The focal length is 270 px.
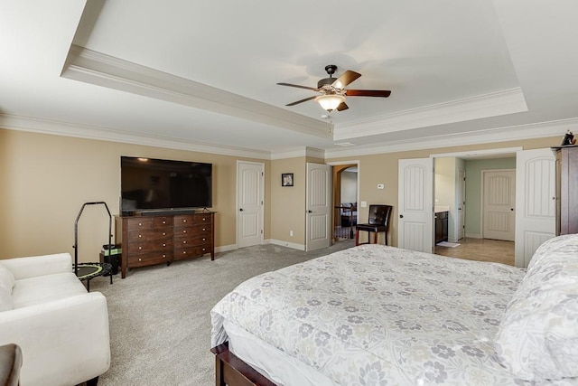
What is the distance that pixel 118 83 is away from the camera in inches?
105

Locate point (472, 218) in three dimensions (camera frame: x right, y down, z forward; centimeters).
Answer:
(535, 74, 797)

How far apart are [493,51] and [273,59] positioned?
6.39ft

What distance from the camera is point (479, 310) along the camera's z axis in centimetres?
147

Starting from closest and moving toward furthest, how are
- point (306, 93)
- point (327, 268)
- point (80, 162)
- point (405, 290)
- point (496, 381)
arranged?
1. point (496, 381)
2. point (405, 290)
3. point (327, 268)
4. point (306, 93)
5. point (80, 162)

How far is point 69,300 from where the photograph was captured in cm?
178

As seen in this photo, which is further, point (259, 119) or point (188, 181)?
point (188, 181)

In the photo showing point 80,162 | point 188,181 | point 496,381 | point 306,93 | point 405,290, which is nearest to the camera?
point 496,381

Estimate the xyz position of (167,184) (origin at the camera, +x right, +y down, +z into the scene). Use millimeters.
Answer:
(-2175, -146, 4902)

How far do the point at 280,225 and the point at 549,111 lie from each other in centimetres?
519

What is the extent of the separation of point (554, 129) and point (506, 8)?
360 cm

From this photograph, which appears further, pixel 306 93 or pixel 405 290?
pixel 306 93

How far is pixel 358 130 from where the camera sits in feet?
15.9

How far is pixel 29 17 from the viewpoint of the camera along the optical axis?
5.39 ft

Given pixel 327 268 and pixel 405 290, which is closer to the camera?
pixel 405 290

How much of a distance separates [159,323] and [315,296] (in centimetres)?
202

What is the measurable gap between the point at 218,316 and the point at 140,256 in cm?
309

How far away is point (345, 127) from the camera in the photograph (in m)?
5.01

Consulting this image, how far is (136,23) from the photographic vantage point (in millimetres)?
2055

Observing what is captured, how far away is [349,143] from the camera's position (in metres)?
5.49

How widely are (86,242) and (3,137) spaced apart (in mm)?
1785

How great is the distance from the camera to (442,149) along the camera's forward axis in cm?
503

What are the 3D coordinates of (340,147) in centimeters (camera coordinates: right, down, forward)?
(117, -102, 617)
